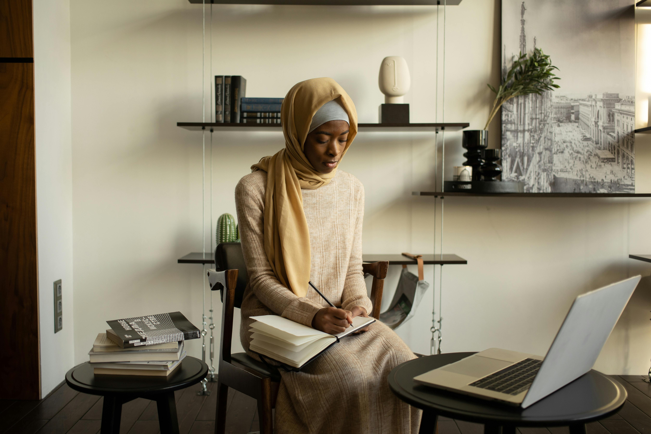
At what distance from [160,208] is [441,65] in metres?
1.70

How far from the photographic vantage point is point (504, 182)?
2.41 m

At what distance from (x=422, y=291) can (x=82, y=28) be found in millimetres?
2232

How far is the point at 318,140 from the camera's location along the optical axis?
1.61 metres

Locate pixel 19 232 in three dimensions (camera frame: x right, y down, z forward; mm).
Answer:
(-1416, 73, 2232)

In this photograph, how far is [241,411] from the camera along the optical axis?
2184 mm

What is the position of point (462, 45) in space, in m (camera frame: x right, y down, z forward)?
(0.74, -0.93, 2.60)

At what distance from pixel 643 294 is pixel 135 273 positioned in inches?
110

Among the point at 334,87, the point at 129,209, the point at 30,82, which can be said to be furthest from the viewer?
the point at 129,209

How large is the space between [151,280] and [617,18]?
286cm

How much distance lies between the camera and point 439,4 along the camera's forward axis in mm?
2561

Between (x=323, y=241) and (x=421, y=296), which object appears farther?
(x=421, y=296)

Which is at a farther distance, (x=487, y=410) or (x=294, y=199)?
(x=294, y=199)

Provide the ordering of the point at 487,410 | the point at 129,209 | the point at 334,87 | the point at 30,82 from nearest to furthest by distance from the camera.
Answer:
the point at 487,410 < the point at 334,87 < the point at 30,82 < the point at 129,209

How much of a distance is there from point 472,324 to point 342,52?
166cm

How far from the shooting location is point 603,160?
256cm

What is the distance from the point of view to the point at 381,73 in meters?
2.43

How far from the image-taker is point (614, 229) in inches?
104

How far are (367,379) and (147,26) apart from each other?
2.22 m

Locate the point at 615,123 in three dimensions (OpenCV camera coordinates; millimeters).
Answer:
(1542, -498, 2561)

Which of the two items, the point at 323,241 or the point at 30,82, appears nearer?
the point at 323,241

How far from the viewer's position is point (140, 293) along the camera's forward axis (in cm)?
263

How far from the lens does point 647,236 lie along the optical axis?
264 centimetres
